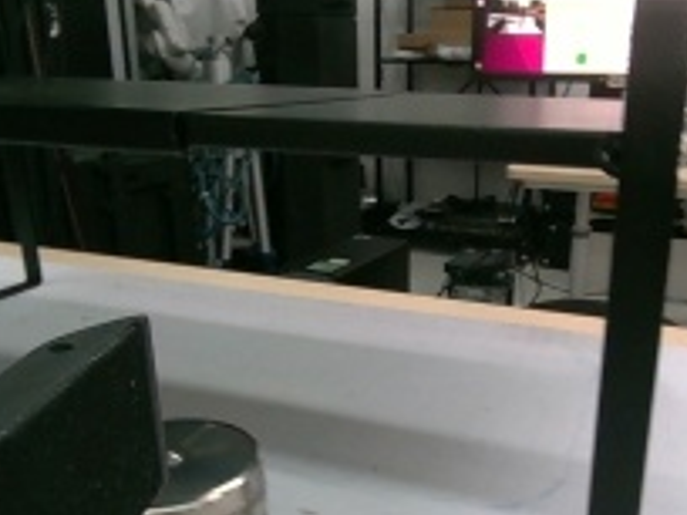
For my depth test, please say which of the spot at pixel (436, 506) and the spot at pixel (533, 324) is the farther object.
The spot at pixel (533, 324)
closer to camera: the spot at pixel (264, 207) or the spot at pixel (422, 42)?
The spot at pixel (264, 207)
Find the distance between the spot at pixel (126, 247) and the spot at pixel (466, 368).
Around 180.3 cm
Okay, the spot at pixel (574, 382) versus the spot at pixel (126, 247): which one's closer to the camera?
The spot at pixel (574, 382)
